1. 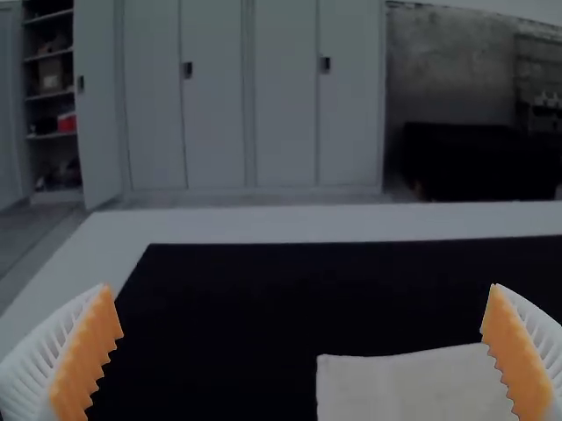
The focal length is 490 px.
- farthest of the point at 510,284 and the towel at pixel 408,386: point at 510,284
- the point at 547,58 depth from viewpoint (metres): 3.7
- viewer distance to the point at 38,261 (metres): 2.5
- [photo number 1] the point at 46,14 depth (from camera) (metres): 3.1
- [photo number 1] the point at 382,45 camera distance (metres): 3.2
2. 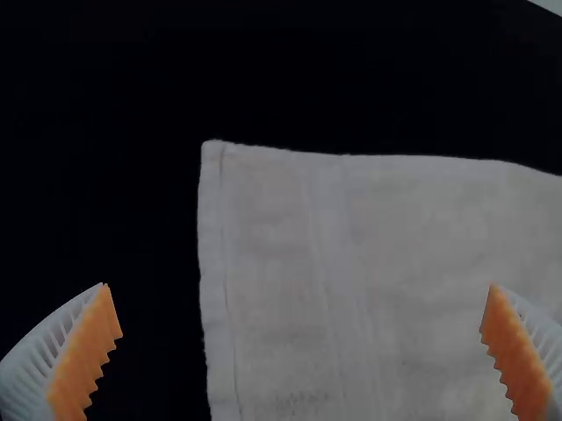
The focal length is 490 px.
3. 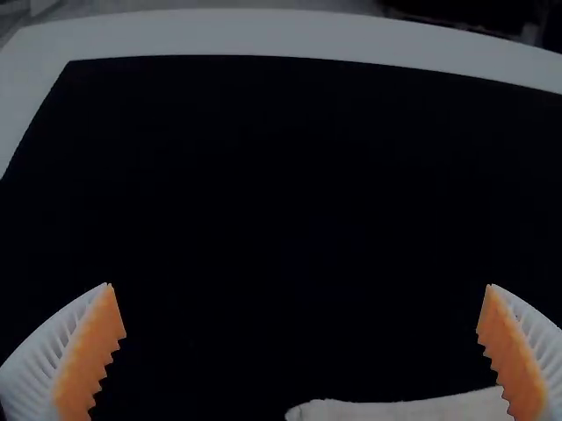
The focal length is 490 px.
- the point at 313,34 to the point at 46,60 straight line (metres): 0.5
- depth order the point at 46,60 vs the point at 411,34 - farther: point at 411,34
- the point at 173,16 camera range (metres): 0.8
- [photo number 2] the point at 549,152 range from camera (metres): 0.4
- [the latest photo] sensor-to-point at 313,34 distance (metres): 0.8
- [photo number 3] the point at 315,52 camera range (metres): 0.7
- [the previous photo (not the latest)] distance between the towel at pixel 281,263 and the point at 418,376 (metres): 0.1
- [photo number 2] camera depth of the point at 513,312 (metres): 0.1
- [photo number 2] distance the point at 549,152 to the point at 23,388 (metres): 0.4
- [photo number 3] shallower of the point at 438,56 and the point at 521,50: point at 438,56
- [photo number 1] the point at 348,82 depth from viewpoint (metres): 3.3
